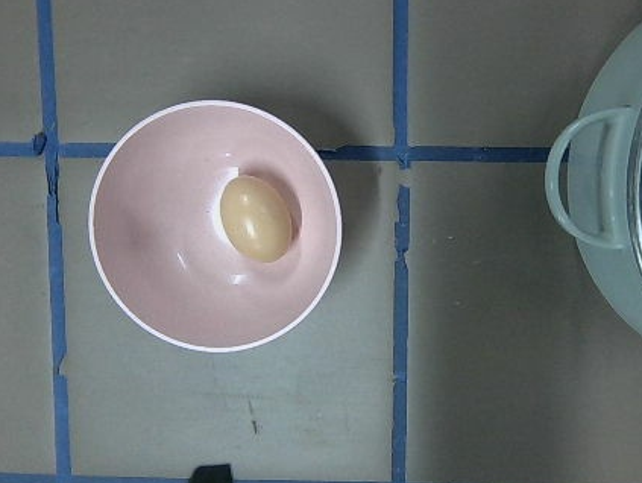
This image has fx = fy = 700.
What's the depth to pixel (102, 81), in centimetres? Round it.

48 cm.

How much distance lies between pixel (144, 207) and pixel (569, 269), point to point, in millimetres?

Close to 282 mm.

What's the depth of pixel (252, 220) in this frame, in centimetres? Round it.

Estimated at 44 cm.

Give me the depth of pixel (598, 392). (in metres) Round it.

That's 0.47 m.

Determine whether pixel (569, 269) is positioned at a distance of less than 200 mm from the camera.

Nope

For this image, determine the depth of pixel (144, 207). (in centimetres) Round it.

It's 46 cm away.

